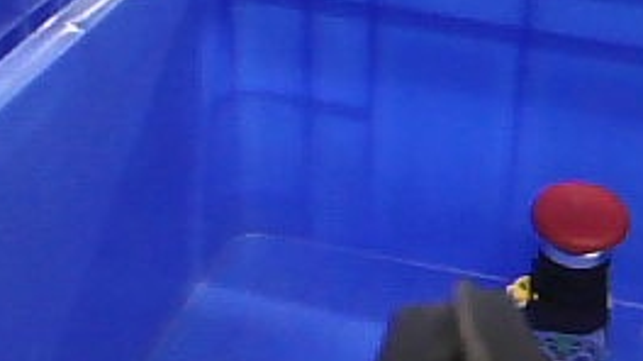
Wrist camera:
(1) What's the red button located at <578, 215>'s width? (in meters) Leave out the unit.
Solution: 0.037
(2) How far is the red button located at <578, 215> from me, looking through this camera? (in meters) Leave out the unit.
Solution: 0.451
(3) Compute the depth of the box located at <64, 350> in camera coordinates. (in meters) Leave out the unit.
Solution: 0.408
